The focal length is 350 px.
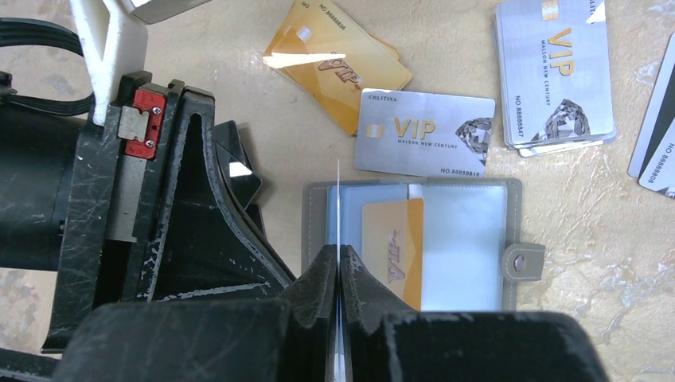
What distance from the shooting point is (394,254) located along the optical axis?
0.735 ft

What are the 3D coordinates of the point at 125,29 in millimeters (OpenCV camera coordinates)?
(-58, -44, 91)

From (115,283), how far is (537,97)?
0.753 feet

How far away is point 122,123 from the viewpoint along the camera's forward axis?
0.10 meters

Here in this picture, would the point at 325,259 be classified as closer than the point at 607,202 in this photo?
Yes

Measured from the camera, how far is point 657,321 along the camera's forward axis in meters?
0.21

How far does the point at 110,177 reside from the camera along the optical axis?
0.10m

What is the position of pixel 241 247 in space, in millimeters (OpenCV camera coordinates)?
(-43, 22, 145)

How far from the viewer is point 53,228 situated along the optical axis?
105mm

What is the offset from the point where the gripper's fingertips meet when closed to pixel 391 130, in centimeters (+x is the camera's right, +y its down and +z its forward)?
(3.3, -6.9, 8.2)

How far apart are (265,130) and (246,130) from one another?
0.02m

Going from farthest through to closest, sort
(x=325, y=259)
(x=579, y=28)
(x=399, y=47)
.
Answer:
(x=399, y=47)
(x=579, y=28)
(x=325, y=259)

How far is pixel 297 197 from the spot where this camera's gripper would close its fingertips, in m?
0.12

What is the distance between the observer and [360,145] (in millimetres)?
235

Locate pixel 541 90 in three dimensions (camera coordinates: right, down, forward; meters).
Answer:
(0.117, -0.063, 0.203)

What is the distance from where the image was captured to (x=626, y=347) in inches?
8.33

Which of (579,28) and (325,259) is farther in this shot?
(579,28)

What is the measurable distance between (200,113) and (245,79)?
0.17 metres

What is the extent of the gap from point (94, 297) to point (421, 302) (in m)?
0.19

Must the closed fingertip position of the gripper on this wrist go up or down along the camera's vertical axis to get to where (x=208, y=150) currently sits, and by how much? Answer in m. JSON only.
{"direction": "up", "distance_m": 0.042}

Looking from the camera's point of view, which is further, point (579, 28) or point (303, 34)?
point (303, 34)

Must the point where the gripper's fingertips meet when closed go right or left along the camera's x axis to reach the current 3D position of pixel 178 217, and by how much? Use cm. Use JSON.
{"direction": "left", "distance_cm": 5.9}

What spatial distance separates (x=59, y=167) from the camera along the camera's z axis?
10.5 centimetres

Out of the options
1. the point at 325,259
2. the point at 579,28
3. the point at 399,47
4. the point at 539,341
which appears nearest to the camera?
the point at 539,341

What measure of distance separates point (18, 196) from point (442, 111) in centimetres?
21.0

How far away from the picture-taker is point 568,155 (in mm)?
214

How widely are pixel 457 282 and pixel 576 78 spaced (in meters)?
0.14
